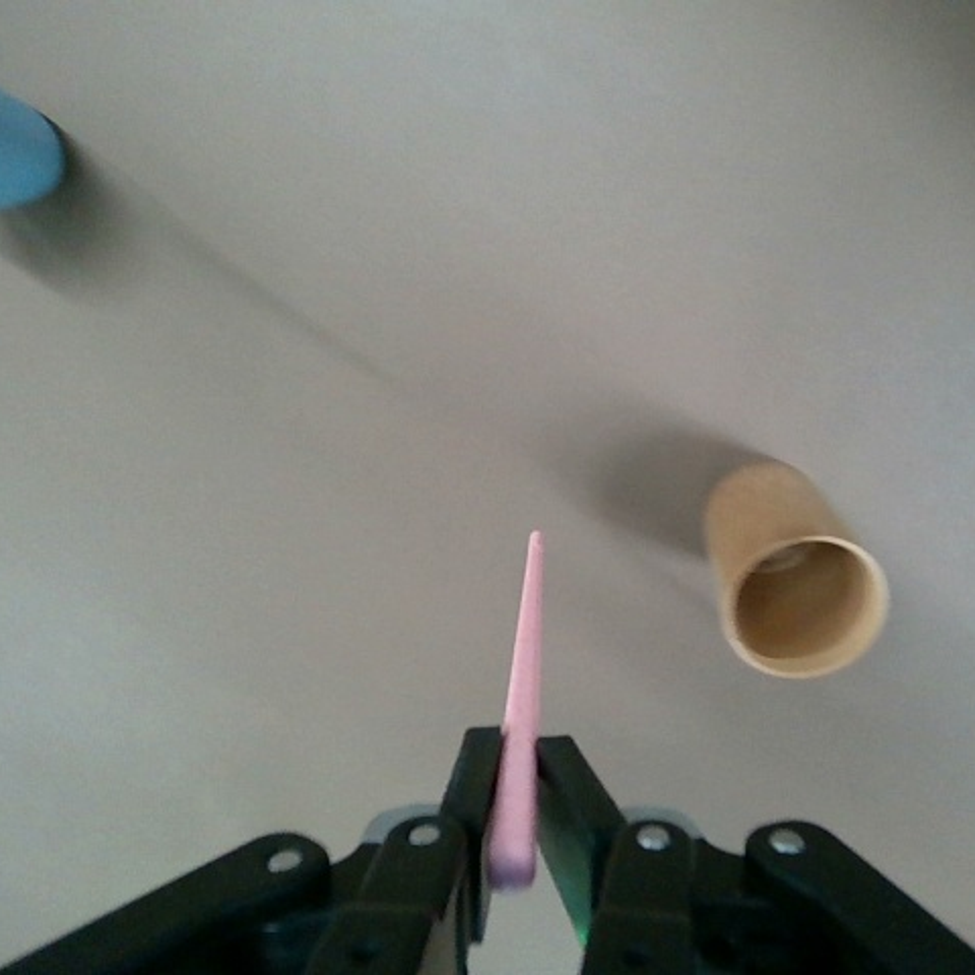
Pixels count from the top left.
(1) If a crop mistakenly cut the tan cup out of the photo, which half was kept, right or left?
Solution: Left
(2) Taking x to grow rightward, would the offset dx = x_centre - x_object for the tan cup be positive or negative?
Solution: Negative
